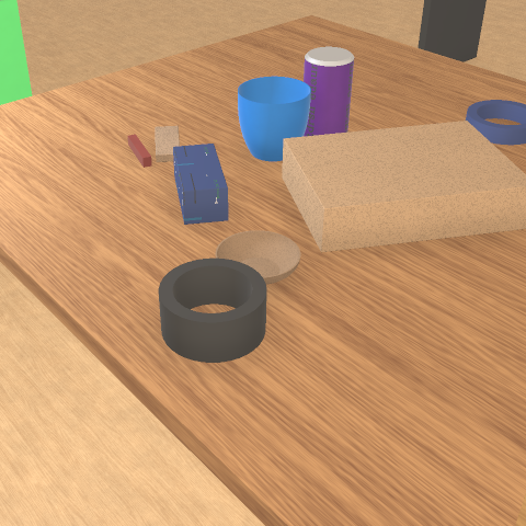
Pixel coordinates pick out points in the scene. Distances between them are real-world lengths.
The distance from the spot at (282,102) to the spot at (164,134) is 172 mm.
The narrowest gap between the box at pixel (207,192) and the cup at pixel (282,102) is 57 mm.
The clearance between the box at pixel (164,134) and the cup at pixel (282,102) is 88 mm.
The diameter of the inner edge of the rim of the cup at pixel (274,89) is 95 mm.
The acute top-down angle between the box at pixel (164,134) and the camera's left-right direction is 83°.
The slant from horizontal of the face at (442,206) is 90°.
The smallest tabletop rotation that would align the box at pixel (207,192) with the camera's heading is 12°.
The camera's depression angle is 35°.
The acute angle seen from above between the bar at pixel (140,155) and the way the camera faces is 25°.
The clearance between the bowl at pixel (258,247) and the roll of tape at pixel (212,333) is 8 mm.
